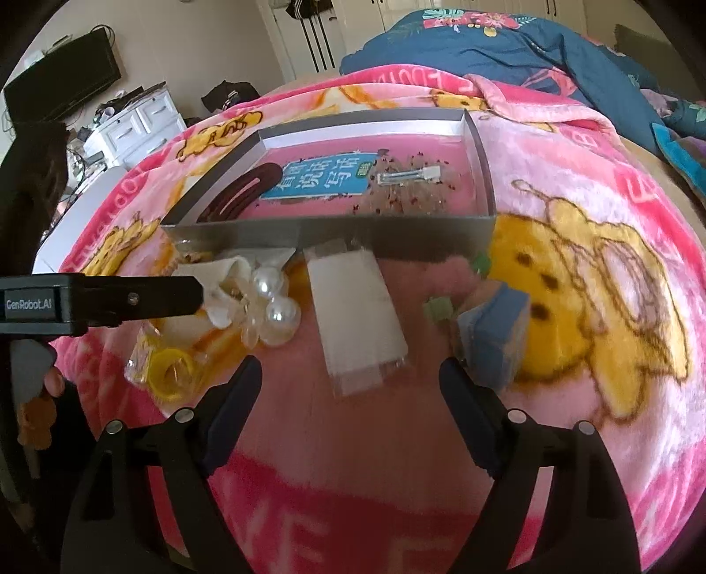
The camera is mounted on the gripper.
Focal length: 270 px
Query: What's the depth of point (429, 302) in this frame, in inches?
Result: 5.8 in.
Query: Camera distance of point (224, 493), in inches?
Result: 4.1 in.
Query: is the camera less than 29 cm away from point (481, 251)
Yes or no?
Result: Yes.
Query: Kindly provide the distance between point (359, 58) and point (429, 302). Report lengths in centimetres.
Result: 75.8 cm.
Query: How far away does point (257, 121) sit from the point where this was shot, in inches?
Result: 20.4 in.
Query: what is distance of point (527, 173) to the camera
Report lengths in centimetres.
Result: 20.5 cm.
